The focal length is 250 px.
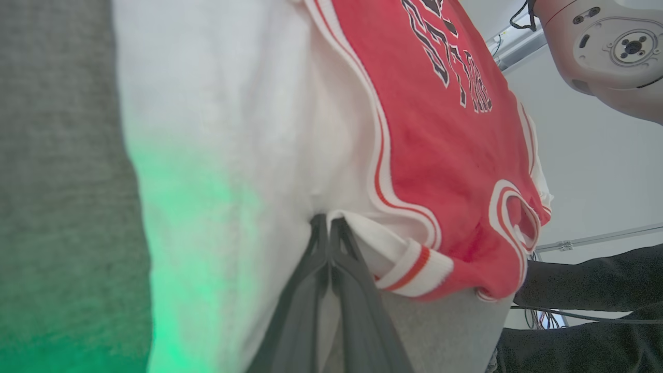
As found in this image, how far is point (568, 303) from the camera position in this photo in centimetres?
67.5

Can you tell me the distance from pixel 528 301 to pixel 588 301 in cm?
14.7

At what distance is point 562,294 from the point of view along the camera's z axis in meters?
0.687

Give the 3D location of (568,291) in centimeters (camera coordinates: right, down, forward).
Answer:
(66.1, 26.1, 67.6)

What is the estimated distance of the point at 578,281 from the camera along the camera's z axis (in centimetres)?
66.5

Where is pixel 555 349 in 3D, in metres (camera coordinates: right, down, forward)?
(0.389, 0.266, 0.419)

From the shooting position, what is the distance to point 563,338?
429 mm

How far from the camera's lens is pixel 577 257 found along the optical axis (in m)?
1.110

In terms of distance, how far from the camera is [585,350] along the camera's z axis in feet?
1.297

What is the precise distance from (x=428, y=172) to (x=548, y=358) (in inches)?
20.48

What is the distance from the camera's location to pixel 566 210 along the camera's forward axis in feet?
3.722

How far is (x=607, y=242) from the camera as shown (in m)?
1.042

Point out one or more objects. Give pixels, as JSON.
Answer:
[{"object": "pale robot joint housing", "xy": [611, 47]}, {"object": "garment", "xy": [440, 145]}]

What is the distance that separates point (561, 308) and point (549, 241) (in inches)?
25.19
